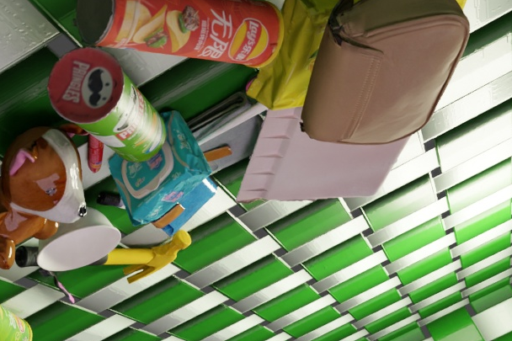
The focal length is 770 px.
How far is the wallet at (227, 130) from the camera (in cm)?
102.7
